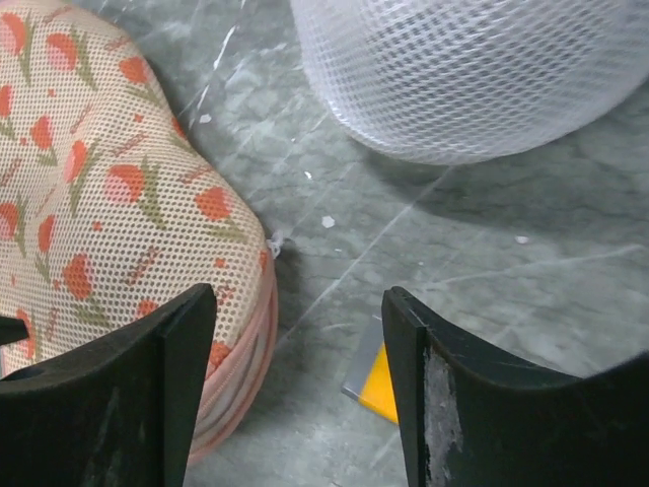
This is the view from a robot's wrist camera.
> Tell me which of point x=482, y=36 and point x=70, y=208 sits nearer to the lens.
point x=482, y=36
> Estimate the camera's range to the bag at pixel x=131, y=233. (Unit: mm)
216mm
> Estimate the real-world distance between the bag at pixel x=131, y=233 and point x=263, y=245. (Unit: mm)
67mm
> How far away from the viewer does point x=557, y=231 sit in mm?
203mm
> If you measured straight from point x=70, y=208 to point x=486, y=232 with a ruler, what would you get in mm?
216mm
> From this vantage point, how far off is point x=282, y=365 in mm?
241mm
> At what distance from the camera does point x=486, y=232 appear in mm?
213mm
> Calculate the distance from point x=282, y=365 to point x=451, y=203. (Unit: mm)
124mm
